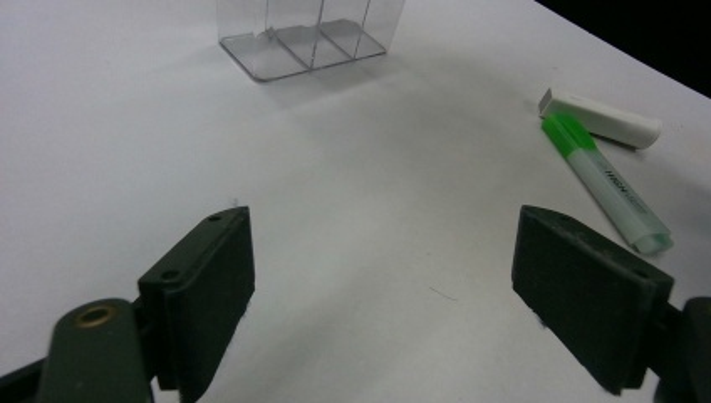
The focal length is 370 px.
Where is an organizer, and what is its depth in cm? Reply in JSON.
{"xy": [306, 39], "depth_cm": 23.8}
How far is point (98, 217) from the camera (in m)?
0.155
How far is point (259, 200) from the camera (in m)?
0.181
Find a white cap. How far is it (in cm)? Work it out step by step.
Pixel: (601, 118)
Opposite edges: (541, 102), (656, 137)
Apparent span = sqrt((656 - 541)**2 + (137 - 102)**2) = 120 px
Physical span ~ 9.2 cm
Distance from the camera = focal length * physical span / apparent span = 370 * 9.2 / 120 = 28.4 cm
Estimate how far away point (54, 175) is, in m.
0.163
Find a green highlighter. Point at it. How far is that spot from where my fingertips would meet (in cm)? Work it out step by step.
Where the fingertips would meet: pixel (386, 226), depth ~ 11.4 cm
Green highlighter: pixel (604, 180), depth ~ 24.2 cm
Forward = object depth - fingertip depth = 24.2 - 11.4 = 12.8 cm
Right of the fingertips ~ 15.7 cm
Down from the fingertips ~ -2.2 cm
Distance = sqrt(forward**2 + right**2 + down**2) = sqrt(12.8**2 + 15.7**2 + (-2.2)**2) = 20.4 cm
